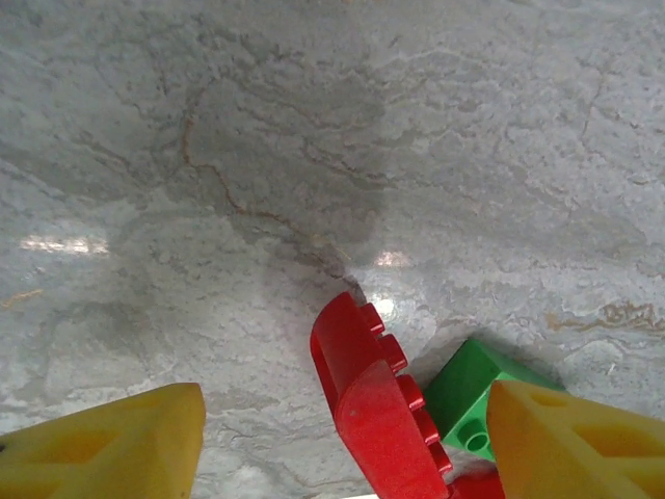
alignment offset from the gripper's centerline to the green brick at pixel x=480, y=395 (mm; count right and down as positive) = 44, 26
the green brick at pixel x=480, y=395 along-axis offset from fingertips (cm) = 2.8
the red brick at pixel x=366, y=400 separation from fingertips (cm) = 0.7
